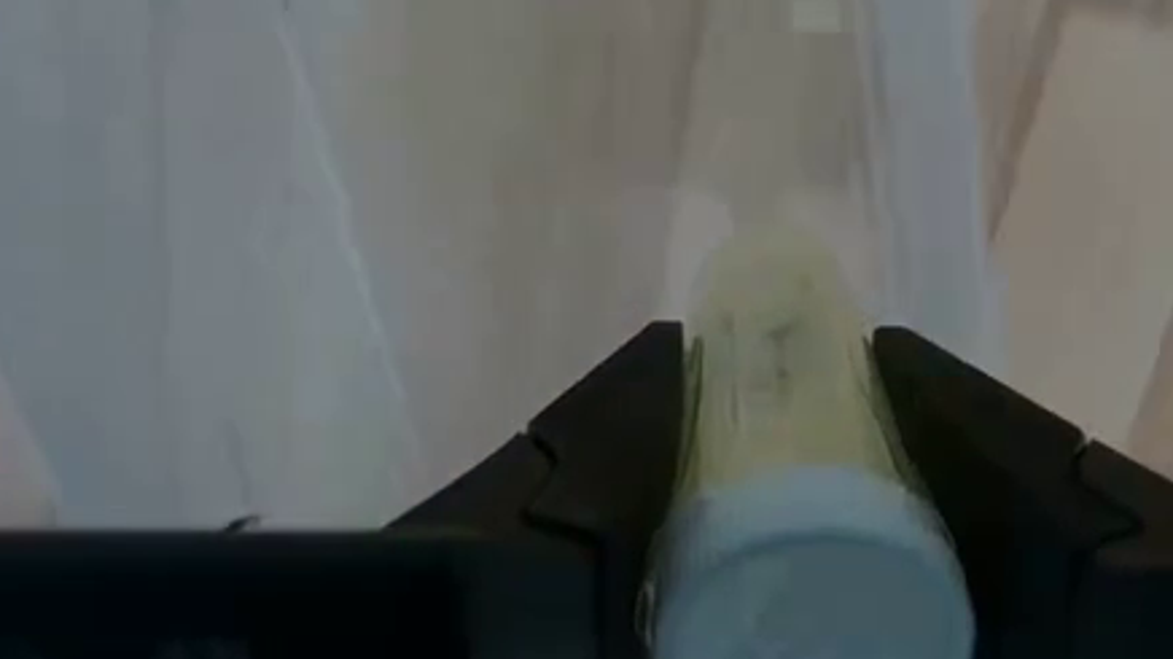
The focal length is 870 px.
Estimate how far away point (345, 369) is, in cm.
19.1
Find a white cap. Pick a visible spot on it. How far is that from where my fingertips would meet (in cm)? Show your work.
Where the fingertips would meet: pixel (795, 375), depth ~ 11.0 cm
White cap: pixel (811, 603), depth ~ 6.3 cm
Forward = object depth - fingertip depth = 6.3 - 11.0 = -4.7 cm
Right of the fingertips ~ -0.3 cm
Down from the fingertips ~ 0.9 cm
Straight-line distance = sqrt(forward**2 + right**2 + down**2) = sqrt((-4.7)**2 + (-0.3)**2 + 0.9**2) = 4.8 cm
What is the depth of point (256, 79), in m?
0.172
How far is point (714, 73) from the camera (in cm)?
17.0
